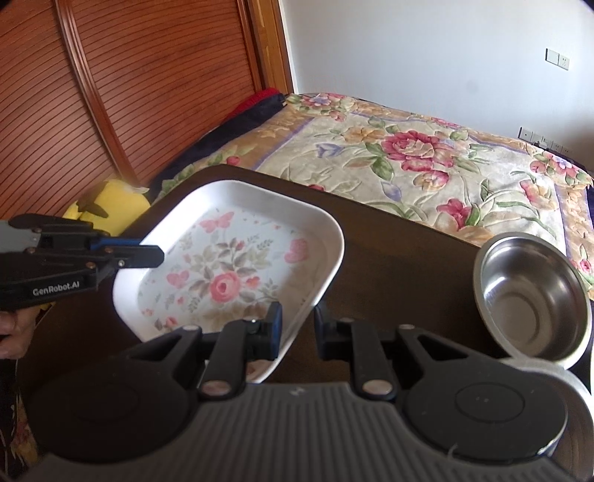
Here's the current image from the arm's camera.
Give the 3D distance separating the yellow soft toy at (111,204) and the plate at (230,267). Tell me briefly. About 55.1 cm apart.
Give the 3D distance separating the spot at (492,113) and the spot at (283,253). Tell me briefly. About 186.9 cm apart.
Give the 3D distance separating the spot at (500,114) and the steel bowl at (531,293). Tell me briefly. About 174.2 cm apart.
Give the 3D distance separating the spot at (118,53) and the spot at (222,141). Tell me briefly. About 48.2 cm apart.
